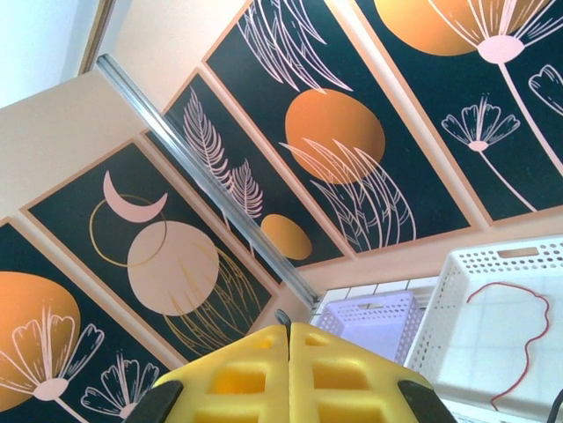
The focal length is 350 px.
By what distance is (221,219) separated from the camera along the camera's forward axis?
1.051 m

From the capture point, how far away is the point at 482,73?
1.758 ft

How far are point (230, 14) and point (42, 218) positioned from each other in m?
0.594

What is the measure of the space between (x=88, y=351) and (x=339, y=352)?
85.0cm

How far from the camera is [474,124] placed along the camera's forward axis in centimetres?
58.9

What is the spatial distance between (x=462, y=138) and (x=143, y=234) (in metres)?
0.756

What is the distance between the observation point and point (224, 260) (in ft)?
3.357

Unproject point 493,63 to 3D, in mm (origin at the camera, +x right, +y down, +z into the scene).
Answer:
(321, -230, 521)

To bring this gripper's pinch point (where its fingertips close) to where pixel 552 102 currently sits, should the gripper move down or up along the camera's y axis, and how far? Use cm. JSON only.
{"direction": "up", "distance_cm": 20.3}

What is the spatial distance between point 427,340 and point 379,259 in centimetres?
29.9

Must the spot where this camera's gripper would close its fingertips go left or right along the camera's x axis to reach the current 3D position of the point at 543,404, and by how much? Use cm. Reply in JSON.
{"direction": "right", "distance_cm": 37.0}

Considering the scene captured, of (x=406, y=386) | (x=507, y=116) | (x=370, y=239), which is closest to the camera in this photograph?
(x=406, y=386)

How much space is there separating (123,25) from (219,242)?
1.996ft

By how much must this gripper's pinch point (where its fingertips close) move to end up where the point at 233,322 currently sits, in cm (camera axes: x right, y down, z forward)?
(-13.8, 27.1, 89.3)

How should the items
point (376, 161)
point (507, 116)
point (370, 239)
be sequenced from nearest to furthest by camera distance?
point (507, 116), point (376, 161), point (370, 239)

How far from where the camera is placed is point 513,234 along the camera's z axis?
2.230 ft

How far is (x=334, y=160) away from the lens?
78.3 centimetres

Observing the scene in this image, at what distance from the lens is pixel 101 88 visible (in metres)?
0.918

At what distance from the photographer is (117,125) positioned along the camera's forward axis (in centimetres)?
92.1

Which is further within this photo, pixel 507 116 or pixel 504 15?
pixel 507 116

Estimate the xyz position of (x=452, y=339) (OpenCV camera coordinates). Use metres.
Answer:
(0.330, 0.240, 0.665)

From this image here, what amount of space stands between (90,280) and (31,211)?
19.6 centimetres

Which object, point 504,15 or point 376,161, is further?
point 376,161

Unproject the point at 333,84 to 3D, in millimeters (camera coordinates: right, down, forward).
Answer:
(101, -252, 668)

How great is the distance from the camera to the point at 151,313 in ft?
2.811

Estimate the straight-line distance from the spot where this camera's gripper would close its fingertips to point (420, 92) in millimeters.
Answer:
612

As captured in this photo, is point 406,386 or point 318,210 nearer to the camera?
point 406,386
